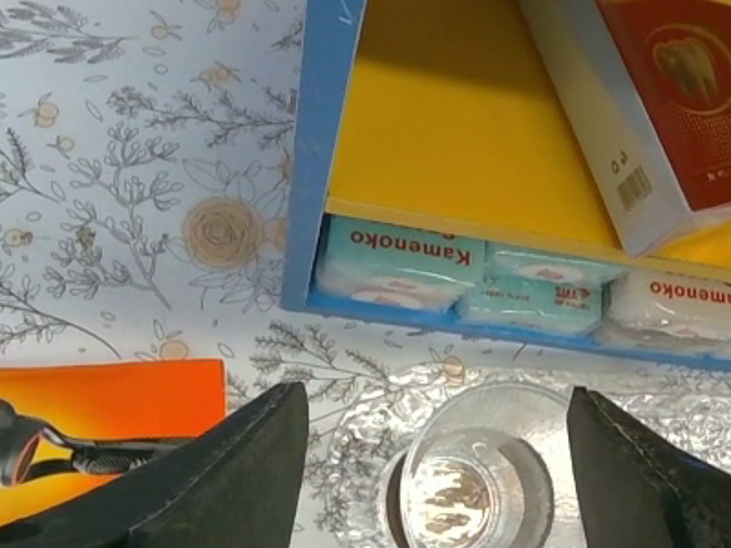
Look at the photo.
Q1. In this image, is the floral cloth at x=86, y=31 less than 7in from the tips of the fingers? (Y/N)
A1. N

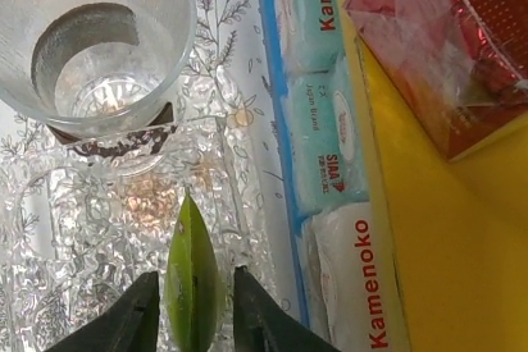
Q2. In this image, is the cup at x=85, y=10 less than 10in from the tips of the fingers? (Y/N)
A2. Y

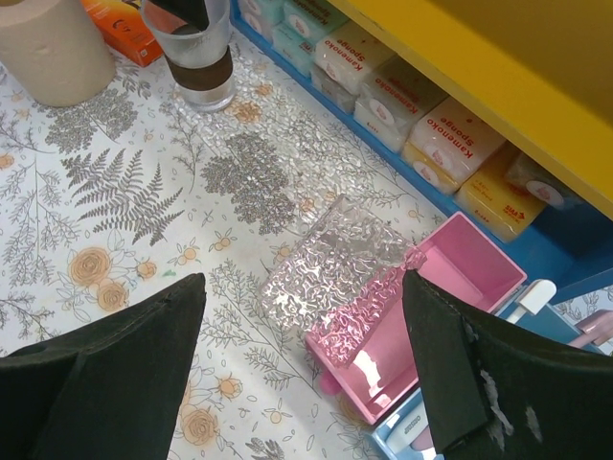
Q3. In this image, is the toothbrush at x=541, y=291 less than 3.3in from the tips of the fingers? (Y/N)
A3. N

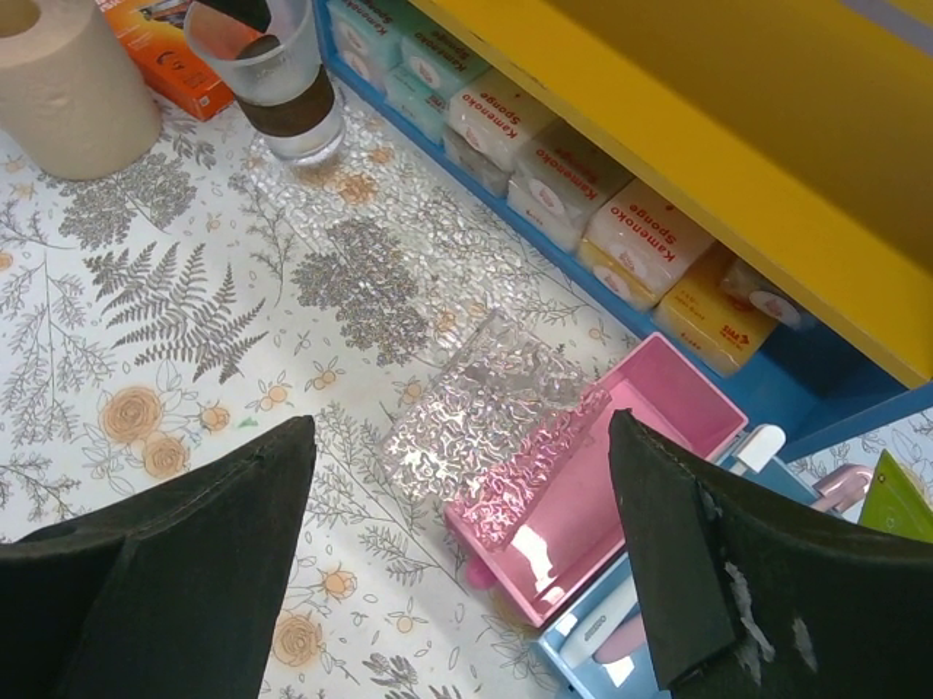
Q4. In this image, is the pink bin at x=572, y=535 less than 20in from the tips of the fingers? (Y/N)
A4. Y

